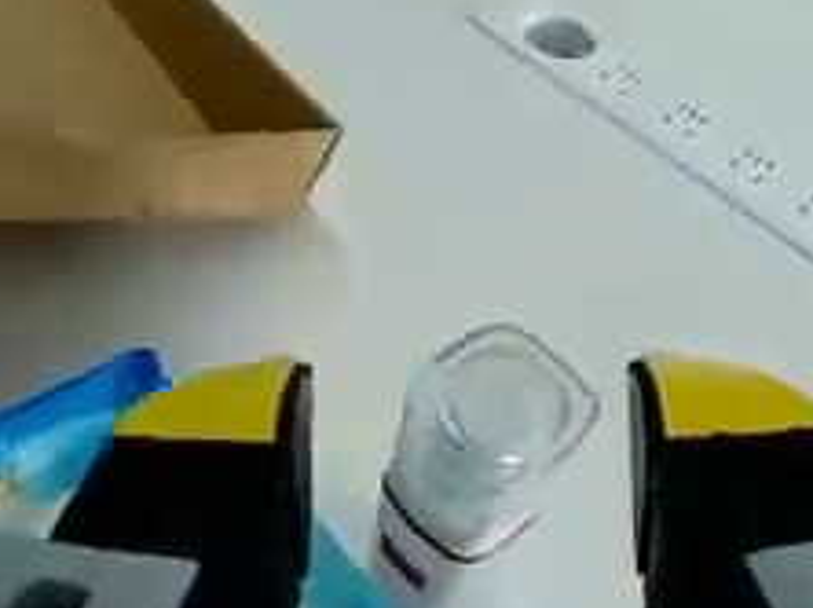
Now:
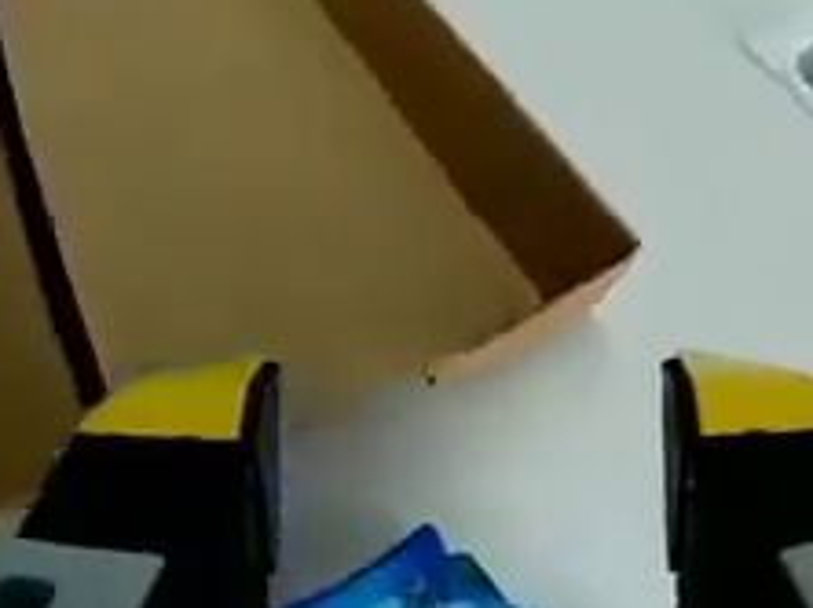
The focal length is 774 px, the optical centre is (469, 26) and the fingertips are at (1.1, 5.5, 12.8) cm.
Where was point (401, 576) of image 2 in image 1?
[118, 388]
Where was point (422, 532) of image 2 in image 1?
[139, 354]
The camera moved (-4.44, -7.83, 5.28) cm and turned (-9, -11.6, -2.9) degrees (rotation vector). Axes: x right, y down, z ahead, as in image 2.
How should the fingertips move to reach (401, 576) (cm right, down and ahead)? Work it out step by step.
Same point in image 1: (118, 388)
Lens distortion: too large to triangulate
Depth ~ 16.3 cm
Right of the camera ~ -1.8 cm
Down from the camera ~ 14.3 cm
Offset = (right, down, depth) - fingertips = (-1.8, 14.3, 16.3) - (1.1, 5.5, 12.8) = (-2.9, 8.8, 3.5) cm
Is that point where the fingertips would close? no
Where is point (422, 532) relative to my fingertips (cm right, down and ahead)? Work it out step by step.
Same point in image 1: (139, 354)
Lens distortion: too large to triangulate
Depth ~ 17.4 cm
Right of the camera ~ -1.2 cm
Down from the camera ~ 13.5 cm
Offset = (right, down, depth) - fingertips = (-1.2, 13.5, 17.4) - (1.1, 5.5, 12.8) = (-2.3, 8.0, 4.6) cm
Is that point where the fingertips would close? no
